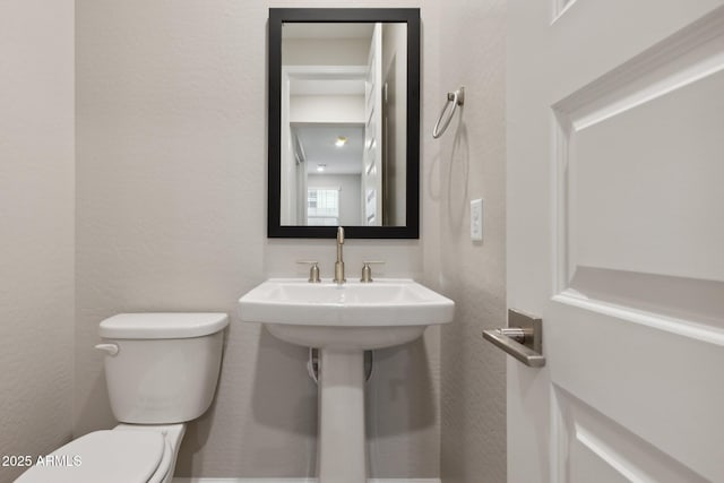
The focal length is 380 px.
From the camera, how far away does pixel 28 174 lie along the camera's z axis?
1.27 meters

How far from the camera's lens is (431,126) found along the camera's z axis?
1.49 metres

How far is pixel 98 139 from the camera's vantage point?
4.83 feet

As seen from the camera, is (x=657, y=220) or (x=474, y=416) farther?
(x=474, y=416)

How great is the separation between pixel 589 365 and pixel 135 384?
4.47 feet

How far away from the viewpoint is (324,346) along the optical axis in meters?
1.06

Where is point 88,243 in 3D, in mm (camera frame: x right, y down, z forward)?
(-1053, 9, 1474)

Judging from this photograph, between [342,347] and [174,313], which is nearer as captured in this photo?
[342,347]

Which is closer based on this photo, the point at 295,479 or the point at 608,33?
the point at 608,33

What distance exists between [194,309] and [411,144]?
105 centimetres

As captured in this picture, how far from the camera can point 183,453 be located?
146 centimetres

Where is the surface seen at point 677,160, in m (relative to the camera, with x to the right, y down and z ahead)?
(0.26, -0.07, 0.31)

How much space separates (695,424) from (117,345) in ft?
4.81

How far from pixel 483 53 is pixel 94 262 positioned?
61.0 inches

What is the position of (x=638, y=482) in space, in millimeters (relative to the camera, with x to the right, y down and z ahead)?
(254, 221, 351)

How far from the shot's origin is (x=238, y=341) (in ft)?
4.86

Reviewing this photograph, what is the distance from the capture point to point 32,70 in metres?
1.28

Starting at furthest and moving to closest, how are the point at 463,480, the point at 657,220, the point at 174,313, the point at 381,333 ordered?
the point at 174,313
the point at 463,480
the point at 381,333
the point at 657,220

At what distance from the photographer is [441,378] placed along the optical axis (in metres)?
1.47

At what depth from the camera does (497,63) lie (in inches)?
37.5

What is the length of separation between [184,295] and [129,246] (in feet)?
0.94

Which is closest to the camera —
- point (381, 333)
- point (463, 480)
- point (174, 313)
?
point (381, 333)

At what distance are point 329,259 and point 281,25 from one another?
0.92 m
